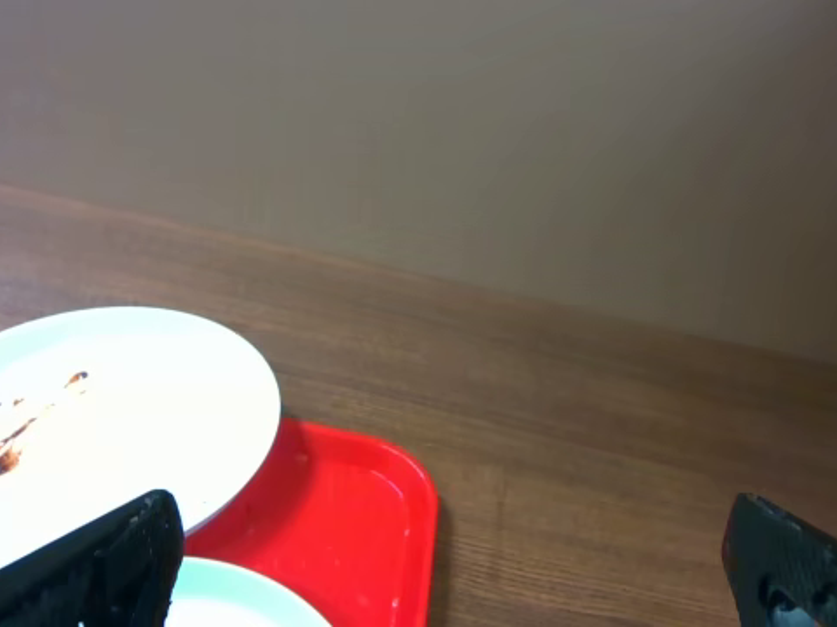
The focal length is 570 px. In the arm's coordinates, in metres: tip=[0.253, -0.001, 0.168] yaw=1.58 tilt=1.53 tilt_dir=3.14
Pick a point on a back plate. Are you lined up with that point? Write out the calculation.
Back plate: pixel (95, 427)
Spot straight below the gripper: below the picture
Offset right in the picture ≈ -0.169 m
Offset up in the picture ≈ 0.180 m
Picture right, in the arm's axes = (cos(yaw), sin(yaw)) = (cos(1.58), sin(1.58)) = (-0.009, 1.000)
Picture up, in the arm's axes = (-sin(yaw), cos(yaw)) = (-1.000, -0.009)
Move = offset right * picture right + offset up * picture up = -0.169 * (-0.009, 1.000) + 0.180 * (-1.000, -0.009) = (-0.178, -0.171) m
New position = tip + move = (0.253, -0.001) + (-0.178, -0.171) = (0.075, -0.172) m
Distance to move = sqrt((-0.178)^2 + (-0.171)^2) = 0.247 m
Lined up (within 0.02 m)? 0.247 >= 0.02, so no
